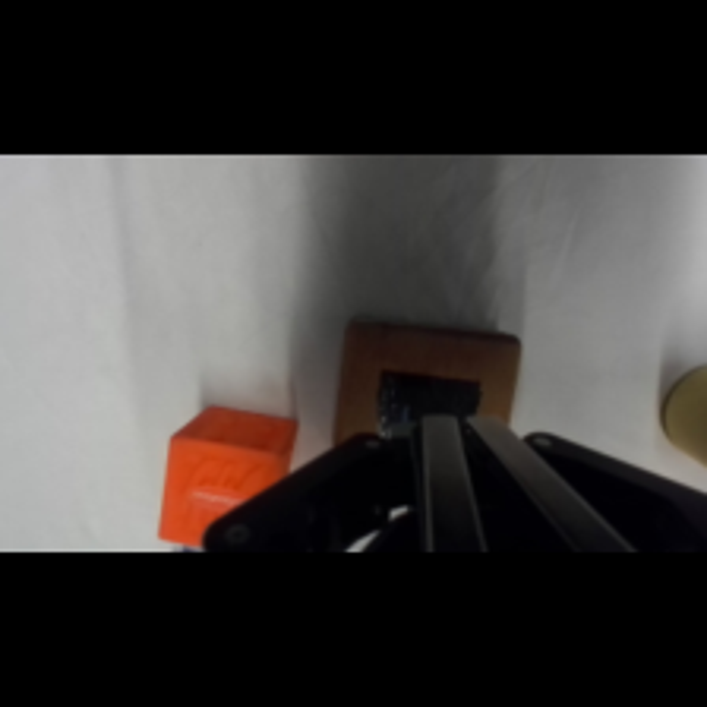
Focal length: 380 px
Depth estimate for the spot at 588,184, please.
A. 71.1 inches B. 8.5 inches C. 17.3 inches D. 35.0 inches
B
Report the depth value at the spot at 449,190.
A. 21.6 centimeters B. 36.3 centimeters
A
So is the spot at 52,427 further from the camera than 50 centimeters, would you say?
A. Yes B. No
B
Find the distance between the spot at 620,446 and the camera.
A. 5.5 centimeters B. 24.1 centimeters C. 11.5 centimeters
B
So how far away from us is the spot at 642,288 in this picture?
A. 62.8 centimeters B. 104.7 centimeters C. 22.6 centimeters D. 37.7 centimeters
C
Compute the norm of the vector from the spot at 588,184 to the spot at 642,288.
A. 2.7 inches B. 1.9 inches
A
